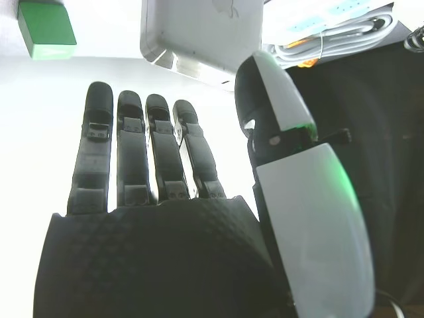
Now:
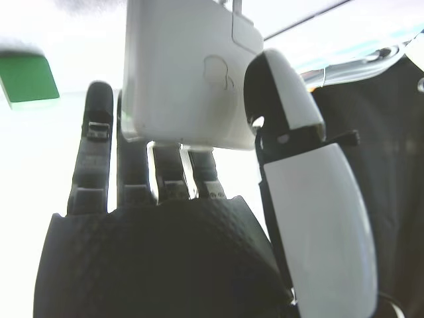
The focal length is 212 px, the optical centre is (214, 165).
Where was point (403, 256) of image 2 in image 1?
[400, 239]
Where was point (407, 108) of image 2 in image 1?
[404, 92]
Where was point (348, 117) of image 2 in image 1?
[346, 102]
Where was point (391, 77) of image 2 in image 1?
[388, 62]
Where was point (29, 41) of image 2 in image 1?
out of view
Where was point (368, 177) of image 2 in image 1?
[366, 162]
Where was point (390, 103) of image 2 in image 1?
[387, 87]
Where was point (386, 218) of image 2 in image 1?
[384, 202]
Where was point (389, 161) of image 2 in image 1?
[386, 145]
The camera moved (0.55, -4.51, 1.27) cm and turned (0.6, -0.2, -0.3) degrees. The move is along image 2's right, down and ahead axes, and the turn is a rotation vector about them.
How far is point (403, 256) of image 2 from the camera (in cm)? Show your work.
Match in image 1: (400, 239)
Lens distortion: too large to triangulate
Depth by eye: about 72.0 cm
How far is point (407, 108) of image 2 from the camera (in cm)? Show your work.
Match in image 1: (404, 92)
Lens distortion: too large to triangulate
Depth by eye: about 62.5 cm
